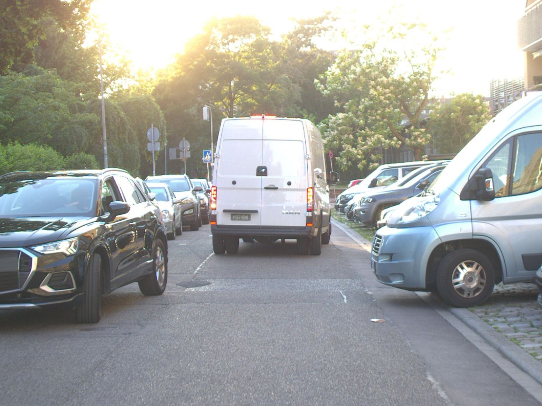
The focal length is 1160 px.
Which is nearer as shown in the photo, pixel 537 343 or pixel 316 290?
pixel 537 343

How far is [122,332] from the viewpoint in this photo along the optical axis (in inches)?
428

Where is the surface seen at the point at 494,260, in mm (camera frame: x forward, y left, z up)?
(12985, -2500, -634)

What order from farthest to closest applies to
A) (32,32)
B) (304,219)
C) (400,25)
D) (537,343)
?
(400,25) → (32,32) → (304,219) → (537,343)

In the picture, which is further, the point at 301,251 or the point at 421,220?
the point at 301,251

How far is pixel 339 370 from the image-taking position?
8772mm

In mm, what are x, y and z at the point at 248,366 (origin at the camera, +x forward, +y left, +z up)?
(8868, 174, -1244)

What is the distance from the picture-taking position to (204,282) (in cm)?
1632

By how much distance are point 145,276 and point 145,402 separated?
6090 mm

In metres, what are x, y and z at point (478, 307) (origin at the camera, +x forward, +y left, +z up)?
(12.88, -2.31, -1.15)

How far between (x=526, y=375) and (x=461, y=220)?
442 cm

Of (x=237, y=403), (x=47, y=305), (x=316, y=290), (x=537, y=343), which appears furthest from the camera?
(x=316, y=290)

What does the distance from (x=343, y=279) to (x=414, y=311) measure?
384cm

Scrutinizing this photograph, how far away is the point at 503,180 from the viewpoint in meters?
12.6

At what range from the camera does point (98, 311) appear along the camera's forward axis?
38.0 ft

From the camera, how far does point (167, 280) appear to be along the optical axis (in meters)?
14.4

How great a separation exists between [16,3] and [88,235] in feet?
47.4

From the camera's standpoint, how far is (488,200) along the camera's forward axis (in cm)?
1298

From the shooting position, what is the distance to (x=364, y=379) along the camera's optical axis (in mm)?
8367

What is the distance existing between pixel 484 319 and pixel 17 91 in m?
35.2

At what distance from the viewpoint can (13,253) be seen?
11.2 m

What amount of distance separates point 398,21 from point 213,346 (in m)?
67.7

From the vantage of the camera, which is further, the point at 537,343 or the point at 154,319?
the point at 154,319
